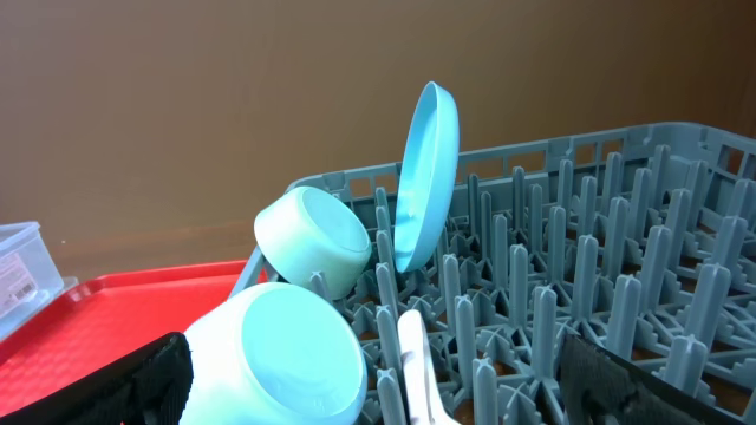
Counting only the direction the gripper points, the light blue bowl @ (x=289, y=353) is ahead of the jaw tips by 8.7 centimeters.
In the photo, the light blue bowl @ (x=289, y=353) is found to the left of the gripper.
